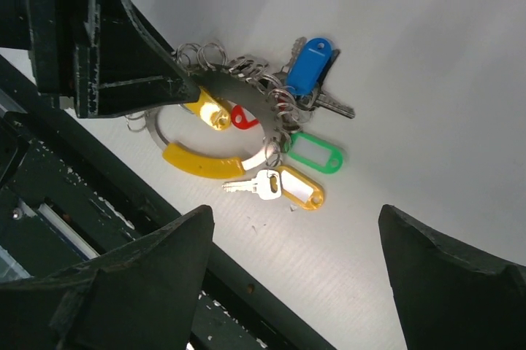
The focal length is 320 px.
is the green tag left of the gripper? (yes/no) No.
Using the separate blue key as the origin, is the green tag up or down along the image's vertical axis? down
Can you say whether the gripper must move left to come in line with the separate blue key, which is not moving? (yes/no) No.
